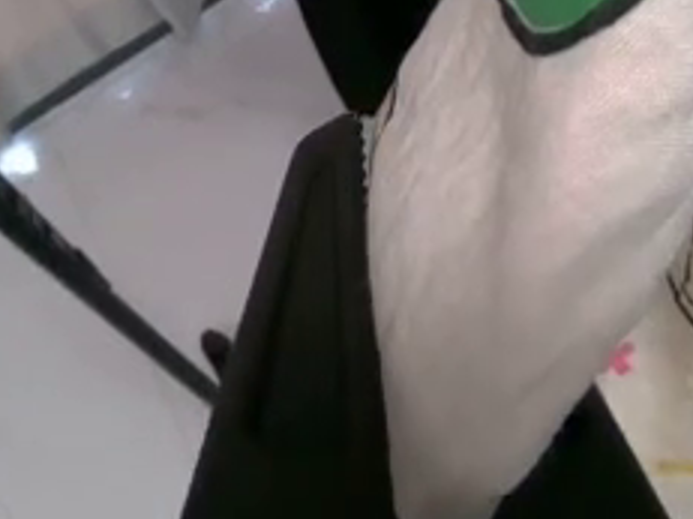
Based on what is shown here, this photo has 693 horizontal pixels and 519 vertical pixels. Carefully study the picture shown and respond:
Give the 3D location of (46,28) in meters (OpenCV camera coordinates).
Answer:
(-0.508, -0.392, 1.595)

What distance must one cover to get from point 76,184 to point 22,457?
0.46 metres

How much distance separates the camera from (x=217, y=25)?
1.67m

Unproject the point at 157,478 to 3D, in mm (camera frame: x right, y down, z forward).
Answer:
(-250, 288, 1299)

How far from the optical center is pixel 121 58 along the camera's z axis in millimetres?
1660

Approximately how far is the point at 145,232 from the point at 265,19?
17.23 inches

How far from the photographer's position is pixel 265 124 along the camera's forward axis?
1.54 metres

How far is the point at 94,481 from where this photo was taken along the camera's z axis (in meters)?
1.32

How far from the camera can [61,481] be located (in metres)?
1.33

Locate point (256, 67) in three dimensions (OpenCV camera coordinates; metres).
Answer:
(-0.150, -0.322, 1.600)

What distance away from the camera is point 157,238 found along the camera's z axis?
4.880ft

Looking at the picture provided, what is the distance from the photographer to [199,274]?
1433 mm

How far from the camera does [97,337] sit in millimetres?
1434

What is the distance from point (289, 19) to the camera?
1.63 m
